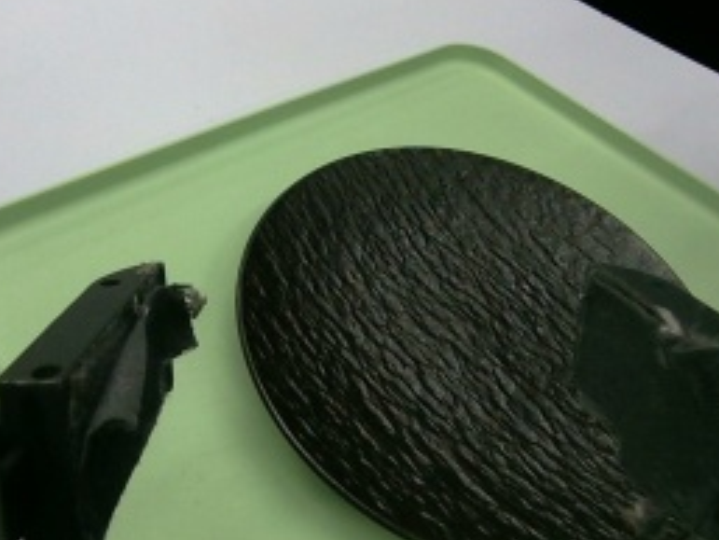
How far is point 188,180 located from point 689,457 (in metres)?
0.273

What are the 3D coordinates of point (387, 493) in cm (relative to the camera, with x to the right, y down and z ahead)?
(0.9, 7.5, 20.5)

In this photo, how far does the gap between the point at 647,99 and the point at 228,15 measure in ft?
1.038

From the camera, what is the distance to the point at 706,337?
0.076m

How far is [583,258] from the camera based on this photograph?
0.306 metres

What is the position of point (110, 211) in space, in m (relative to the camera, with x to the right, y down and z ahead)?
(-0.119, -0.028, 0.282)

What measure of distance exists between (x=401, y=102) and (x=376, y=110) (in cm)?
2.2

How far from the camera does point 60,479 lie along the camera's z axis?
2.59 inches

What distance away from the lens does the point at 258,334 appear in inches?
9.22

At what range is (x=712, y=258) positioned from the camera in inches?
13.93

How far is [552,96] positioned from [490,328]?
223mm

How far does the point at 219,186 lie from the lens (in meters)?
0.309

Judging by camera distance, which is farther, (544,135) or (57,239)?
(544,135)

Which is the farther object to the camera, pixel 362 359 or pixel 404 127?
pixel 404 127

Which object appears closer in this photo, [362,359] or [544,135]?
[362,359]

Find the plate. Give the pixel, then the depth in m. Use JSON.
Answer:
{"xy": [446, 342], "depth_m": 0.260}

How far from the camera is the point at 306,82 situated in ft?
1.282

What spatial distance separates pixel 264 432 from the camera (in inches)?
9.06
